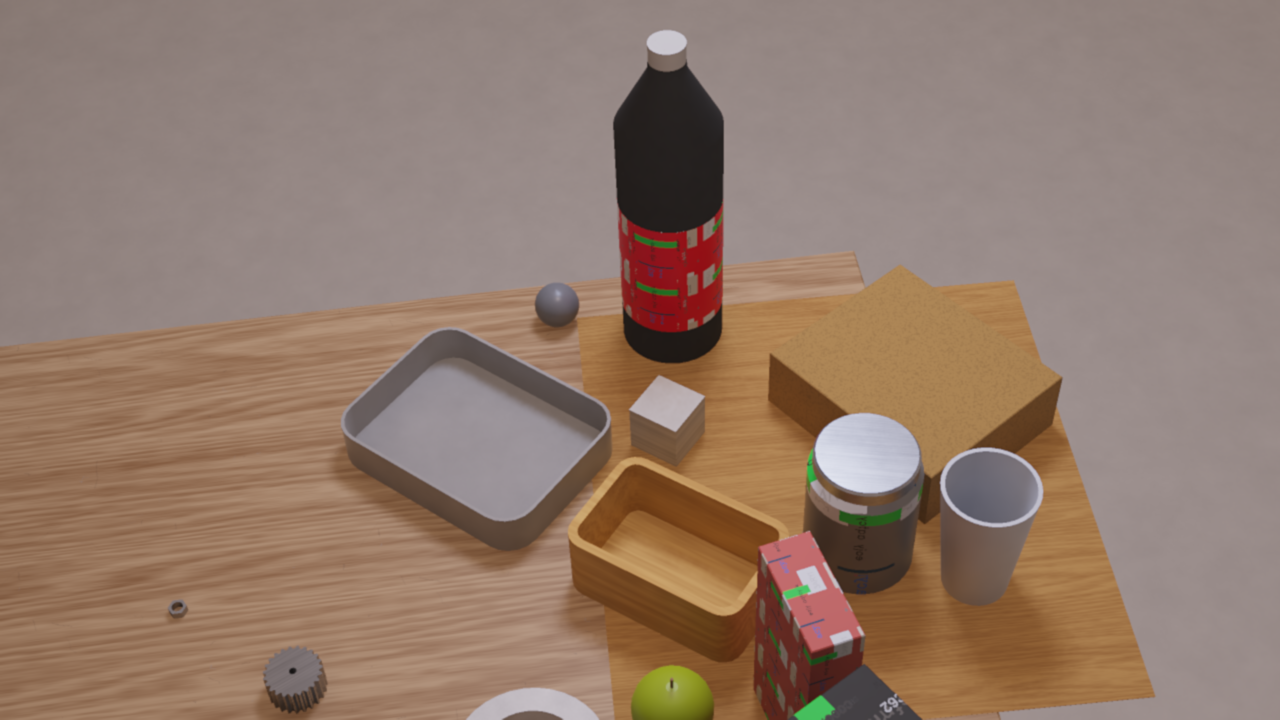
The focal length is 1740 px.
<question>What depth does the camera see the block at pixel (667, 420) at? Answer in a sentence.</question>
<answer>The camera is separated from the block at pixel (667, 420) by 1.41 metres.</answer>
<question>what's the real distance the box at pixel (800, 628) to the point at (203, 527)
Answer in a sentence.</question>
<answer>The real-world distance between the box at pixel (800, 628) and the point at (203, 527) is approximately 0.54 metres.</answer>
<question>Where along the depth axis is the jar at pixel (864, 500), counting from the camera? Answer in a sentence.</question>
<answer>The scene depth at the jar at pixel (864, 500) is 1.26 metres.</answer>
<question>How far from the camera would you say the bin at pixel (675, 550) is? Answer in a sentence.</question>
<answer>From where the picture was taken, the bin at pixel (675, 550) is about 1.38 metres away.</answer>
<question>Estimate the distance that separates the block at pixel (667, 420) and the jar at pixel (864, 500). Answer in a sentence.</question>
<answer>Between the block at pixel (667, 420) and the jar at pixel (864, 500), the distance is 0.21 metres.</answer>
